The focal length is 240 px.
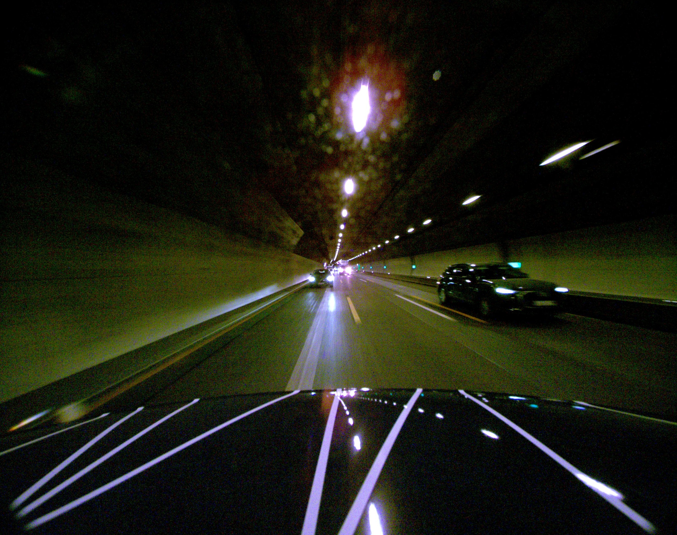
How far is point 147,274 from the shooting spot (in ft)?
17.2

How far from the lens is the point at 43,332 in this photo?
330 cm

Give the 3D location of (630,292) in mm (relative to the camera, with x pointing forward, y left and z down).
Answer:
(9271, -11334, 886)

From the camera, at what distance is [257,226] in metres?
11.2

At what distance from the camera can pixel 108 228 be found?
170 inches

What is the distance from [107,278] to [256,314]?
15.9 ft

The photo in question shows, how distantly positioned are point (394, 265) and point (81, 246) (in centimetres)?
4582

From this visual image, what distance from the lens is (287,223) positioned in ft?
50.2

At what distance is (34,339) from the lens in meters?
3.17

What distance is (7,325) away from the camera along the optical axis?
2963mm

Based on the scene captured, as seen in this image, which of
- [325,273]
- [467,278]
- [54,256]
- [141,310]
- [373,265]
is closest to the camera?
[54,256]

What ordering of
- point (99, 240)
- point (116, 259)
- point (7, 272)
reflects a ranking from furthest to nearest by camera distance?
point (116, 259) > point (99, 240) > point (7, 272)

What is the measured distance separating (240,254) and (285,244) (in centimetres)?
800

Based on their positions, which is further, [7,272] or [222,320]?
[222,320]

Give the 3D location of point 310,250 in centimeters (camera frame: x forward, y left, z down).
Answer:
(3213, 403, -271)

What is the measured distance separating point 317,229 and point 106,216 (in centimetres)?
1716

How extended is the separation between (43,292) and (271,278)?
1153 cm

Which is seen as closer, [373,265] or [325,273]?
[325,273]

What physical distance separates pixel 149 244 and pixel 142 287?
0.97 m

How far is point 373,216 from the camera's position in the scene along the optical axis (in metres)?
17.4

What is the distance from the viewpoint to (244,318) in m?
7.98

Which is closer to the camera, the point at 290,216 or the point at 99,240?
the point at 99,240

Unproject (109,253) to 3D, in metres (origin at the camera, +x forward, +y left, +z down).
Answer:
(4.38, 4.23, -0.31)
